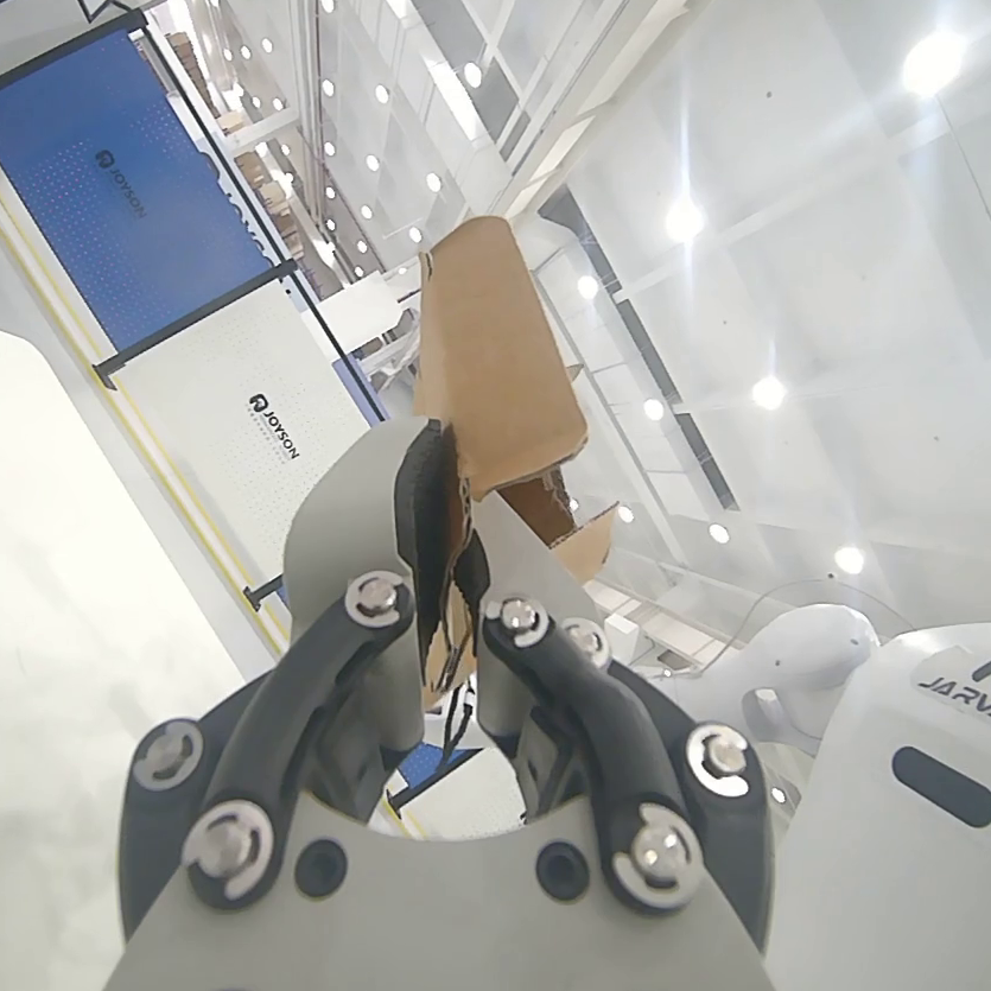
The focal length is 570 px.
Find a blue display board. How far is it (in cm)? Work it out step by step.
Location: (87, 139)
Edge pixels: (48, 65), (196, 307)
Size in the image = √((196 − 48)² + (307 − 65)²) = 284 px
Actual size ≈ 145.7 cm
Depth = focal length × actual size / size in the image = 570 × 145.7 / 284 = 292.4 cm
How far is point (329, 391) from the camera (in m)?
2.985
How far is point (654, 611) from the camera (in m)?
6.823
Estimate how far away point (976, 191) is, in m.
2.758
